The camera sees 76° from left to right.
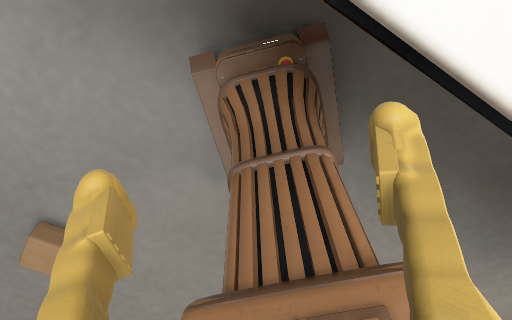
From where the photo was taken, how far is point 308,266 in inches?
19.36

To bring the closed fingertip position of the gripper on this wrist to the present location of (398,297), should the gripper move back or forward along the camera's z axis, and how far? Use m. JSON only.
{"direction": "forward", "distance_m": 0.242}

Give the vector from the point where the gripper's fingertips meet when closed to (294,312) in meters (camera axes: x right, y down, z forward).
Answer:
(0.051, 0.182, 0.257)

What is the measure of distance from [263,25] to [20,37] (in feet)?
2.772

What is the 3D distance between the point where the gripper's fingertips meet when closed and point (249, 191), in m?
0.526

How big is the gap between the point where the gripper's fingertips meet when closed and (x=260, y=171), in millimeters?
574

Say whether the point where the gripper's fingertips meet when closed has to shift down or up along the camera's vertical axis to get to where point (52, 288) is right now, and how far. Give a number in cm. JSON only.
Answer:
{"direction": "down", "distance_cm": 3.3}

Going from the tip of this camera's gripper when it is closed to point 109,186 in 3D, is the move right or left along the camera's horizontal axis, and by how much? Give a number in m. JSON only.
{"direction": "left", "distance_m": 0.052}

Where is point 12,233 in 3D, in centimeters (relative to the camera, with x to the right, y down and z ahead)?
(-119.5, 36.1, 159.9)

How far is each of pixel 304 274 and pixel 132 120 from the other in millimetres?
1067

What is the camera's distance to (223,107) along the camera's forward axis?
102.6cm

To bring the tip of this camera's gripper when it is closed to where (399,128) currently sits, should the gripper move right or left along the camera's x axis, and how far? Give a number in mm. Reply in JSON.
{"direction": "right", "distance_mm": 53}

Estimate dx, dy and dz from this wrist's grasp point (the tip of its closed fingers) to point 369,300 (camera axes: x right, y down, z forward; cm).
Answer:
(13.8, 16.3, 24.8)

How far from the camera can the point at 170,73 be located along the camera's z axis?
1.211 m

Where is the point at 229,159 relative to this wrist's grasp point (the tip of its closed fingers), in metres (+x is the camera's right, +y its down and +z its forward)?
(-0.097, -0.004, 1.119)

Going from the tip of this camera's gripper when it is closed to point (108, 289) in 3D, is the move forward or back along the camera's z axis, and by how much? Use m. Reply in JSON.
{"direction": "back", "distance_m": 0.035}

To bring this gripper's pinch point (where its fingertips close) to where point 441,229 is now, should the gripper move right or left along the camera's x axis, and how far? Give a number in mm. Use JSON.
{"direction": "right", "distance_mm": 47}

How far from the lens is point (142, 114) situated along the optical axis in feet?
4.240

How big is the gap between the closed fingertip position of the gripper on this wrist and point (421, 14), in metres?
0.305

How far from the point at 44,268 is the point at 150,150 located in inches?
32.18
